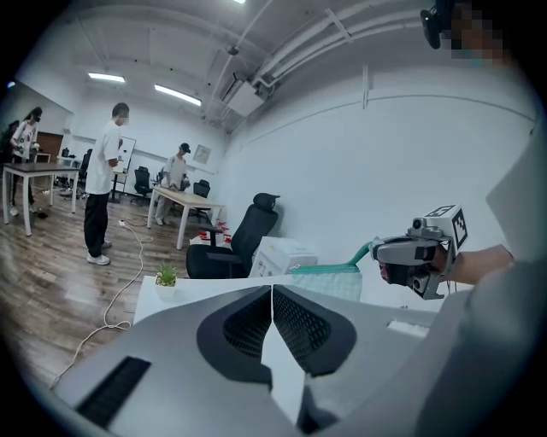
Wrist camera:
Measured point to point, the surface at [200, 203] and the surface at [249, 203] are 0.8 metres apart.
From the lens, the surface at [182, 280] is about 0.3 metres away.
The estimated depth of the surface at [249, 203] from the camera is 1.8 metres.
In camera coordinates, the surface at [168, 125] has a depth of 2.8 metres.
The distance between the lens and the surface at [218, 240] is 1.6 metres.
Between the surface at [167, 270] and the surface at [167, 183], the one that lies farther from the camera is the surface at [167, 183].
